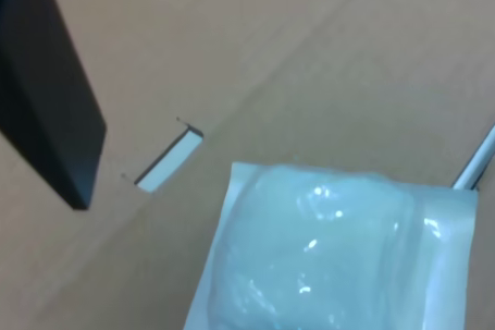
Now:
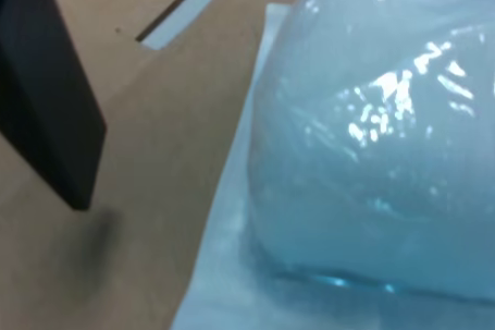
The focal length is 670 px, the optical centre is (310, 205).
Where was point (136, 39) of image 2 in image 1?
[134, 182]
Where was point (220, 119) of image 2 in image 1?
[195, 251]
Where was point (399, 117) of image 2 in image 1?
[310, 284]
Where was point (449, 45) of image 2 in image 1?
[347, 232]
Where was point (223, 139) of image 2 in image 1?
[196, 268]
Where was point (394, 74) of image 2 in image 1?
[309, 253]
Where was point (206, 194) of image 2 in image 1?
[182, 311]
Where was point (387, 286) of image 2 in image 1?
out of view
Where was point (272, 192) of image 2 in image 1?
[225, 328]
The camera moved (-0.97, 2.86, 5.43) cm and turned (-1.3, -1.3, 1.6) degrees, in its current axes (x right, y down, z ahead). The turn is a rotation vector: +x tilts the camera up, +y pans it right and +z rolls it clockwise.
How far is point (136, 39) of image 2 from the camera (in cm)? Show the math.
Match in image 1: (134, 182)
Lens distortion: small
With the camera's turn undone = (134, 182) rotated by (1.3, 1.3, -1.6) degrees = (149, 172)
Disparity in y = 172 − 39 = 133 px
Pixels from centre = 172 − 205 = -33 px
Depth = (focal length × move down − pixels from centre × move ahead) ÷ disparity = (670 × 2.86 − (-33) × 5.43) ÷ 133 = (1916.2 − (-179.19)) ÷ 133 = 2095.39 ÷ 133 = 15.8 cm
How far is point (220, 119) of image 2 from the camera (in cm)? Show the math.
Match in image 1: (195, 251)
Lens distortion: small
With the camera's turn undone = (195, 251) rotated by (1.3, 1.3, -1.6) degrees = (212, 239)
Disparity in y = 239 − 119 = 120 px
Pixels from centre = 239 − 205 = 34 px
Depth = (focal length × move down − pixels from centre × move ahead) ÷ disparity = (670 × 2.86 − 34 × 5.43) ÷ 120 = (1916.2 − 184.62) ÷ 120 = 1731.58 ÷ 120 = 14.4 cm
